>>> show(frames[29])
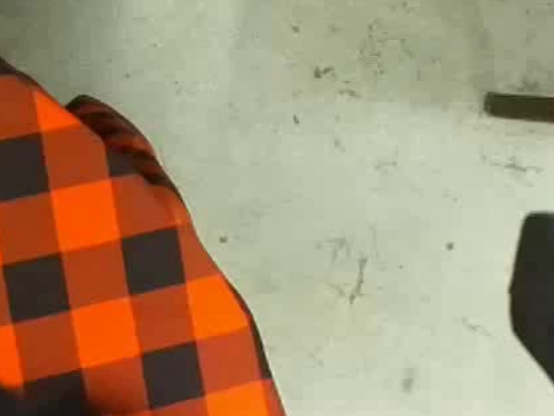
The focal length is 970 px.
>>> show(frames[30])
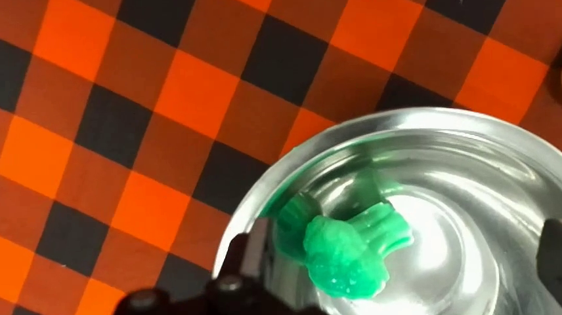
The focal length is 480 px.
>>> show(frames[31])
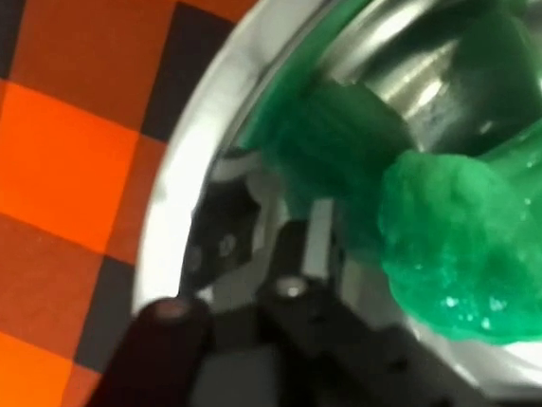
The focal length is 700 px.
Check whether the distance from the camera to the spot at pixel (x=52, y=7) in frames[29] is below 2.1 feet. Nope.
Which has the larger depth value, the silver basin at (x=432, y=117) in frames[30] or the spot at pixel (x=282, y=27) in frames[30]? The spot at pixel (x=282, y=27) in frames[30].
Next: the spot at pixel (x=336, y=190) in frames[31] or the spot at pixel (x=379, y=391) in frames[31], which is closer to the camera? The spot at pixel (x=379, y=391) in frames[31].
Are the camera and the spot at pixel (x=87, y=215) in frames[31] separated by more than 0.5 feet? Yep.
